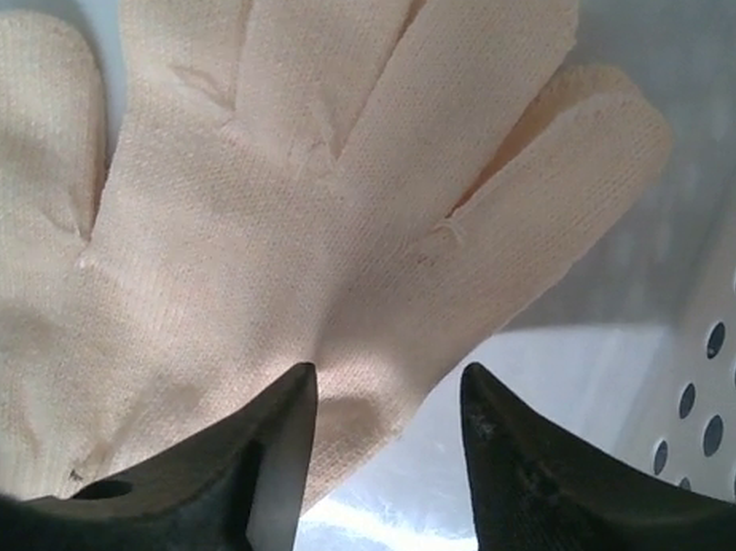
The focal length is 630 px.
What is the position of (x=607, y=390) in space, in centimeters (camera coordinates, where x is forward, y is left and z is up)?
(15.5, -6.1, -2.9)

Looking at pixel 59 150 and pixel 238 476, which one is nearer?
pixel 238 476

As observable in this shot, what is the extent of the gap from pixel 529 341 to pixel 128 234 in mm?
103

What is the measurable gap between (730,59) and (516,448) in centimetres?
10.0

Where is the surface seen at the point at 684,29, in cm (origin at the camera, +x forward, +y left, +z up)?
(13.2, -6.8, 5.3)

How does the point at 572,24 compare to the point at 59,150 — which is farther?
the point at 59,150

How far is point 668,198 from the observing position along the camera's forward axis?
0.14 meters

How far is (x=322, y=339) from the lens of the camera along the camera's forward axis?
0.15 meters

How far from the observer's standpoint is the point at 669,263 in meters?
0.14

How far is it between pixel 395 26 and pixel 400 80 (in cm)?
1.1

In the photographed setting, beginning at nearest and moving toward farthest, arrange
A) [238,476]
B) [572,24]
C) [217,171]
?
[238,476] < [572,24] < [217,171]

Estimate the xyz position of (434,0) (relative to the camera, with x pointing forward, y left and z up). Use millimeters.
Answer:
(127, -13, 56)

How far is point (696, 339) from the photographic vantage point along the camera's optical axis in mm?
140

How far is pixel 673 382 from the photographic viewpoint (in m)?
0.15

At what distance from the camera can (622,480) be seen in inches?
3.01

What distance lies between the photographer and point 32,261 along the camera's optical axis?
6.26 inches

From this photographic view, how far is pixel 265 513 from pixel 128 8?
0.375 feet

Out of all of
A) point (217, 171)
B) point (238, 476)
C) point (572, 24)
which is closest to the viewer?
point (238, 476)

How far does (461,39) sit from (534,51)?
0.049 ft

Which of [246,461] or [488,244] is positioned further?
[488,244]

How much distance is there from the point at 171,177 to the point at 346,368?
61 millimetres

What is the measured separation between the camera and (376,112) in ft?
0.44

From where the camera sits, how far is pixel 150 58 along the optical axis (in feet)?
0.47
